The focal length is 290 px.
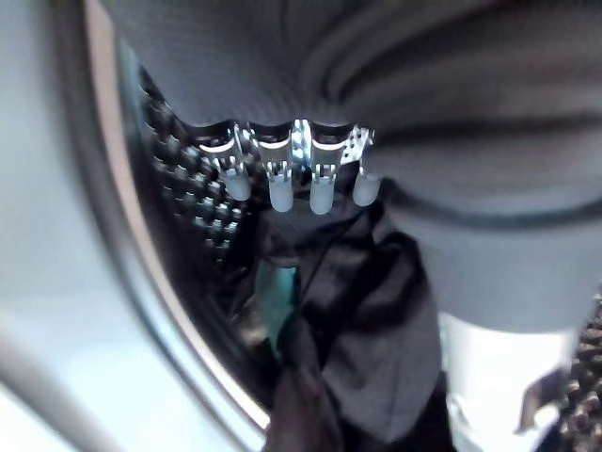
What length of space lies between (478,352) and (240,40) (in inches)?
3.43

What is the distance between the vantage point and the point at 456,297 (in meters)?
0.072

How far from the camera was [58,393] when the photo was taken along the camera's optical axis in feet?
0.366

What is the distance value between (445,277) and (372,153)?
34 mm

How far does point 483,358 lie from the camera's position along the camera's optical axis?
0.250 feet

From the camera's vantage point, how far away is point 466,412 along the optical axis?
3.76 inches

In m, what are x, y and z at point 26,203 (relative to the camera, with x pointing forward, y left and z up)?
(0.098, 0.094, 0.013)

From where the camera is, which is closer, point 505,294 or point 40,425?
point 505,294

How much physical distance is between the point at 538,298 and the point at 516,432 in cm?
6.0

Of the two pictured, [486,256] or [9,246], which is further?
[9,246]

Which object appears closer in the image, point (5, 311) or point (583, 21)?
point (583, 21)

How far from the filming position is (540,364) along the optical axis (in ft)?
0.236

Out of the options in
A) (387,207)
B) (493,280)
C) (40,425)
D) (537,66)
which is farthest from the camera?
(40,425)

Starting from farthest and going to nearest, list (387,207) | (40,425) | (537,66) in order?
(40,425)
(387,207)
(537,66)

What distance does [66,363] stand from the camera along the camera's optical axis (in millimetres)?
109

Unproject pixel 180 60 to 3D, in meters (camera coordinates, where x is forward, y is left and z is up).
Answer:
(0.054, 0.023, 0.034)

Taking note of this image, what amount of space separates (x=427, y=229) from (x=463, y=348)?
0.038 m

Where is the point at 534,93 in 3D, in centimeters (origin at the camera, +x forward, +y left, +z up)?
(4.4, -3.4, 2.3)

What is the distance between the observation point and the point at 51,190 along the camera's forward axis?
102mm

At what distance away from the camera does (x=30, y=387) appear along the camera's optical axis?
10.6 cm

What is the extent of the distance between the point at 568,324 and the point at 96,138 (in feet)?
0.536

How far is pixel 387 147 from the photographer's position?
0.188 feet

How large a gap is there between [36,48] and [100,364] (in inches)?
4.34
